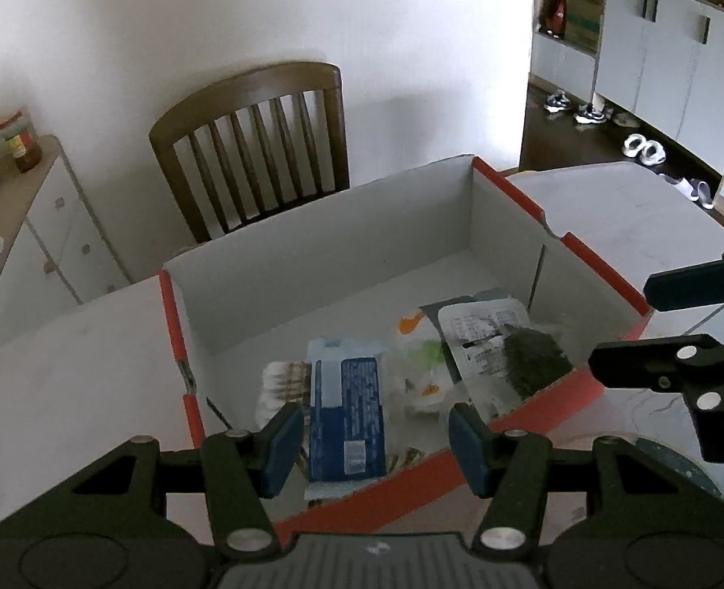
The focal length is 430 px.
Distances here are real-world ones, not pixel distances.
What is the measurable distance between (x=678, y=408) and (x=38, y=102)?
1.249m

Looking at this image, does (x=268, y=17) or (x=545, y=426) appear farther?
(x=268, y=17)

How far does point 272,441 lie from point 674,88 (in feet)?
8.035

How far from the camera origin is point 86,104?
79.0cm

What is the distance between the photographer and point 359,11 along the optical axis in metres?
0.880

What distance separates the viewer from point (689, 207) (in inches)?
18.53

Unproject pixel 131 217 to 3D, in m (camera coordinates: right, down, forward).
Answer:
(-0.620, -0.210, 1.036)

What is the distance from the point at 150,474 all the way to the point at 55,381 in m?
0.420

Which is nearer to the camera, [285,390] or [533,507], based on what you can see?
[533,507]

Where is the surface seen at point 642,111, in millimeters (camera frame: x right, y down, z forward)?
(1547, -1035, 1874)

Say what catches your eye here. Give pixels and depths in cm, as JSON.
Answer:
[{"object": "dark green packet", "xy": [533, 362], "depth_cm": 28.4}, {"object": "cardboard box", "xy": [583, 295], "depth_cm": 29.3}, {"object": "blue packet", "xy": [347, 415], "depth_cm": 24.5}, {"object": "white labelled packet", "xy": [482, 326], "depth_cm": 31.3}]

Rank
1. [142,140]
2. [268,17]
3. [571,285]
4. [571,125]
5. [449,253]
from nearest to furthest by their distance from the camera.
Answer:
1. [571,285]
2. [449,253]
3. [268,17]
4. [142,140]
5. [571,125]

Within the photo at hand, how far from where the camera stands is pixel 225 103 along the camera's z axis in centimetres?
86.7

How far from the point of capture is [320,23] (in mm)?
875

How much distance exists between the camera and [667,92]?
1647mm

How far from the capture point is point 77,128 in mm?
816

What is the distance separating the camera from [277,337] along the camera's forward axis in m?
0.385

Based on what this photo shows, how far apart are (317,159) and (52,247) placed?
674mm
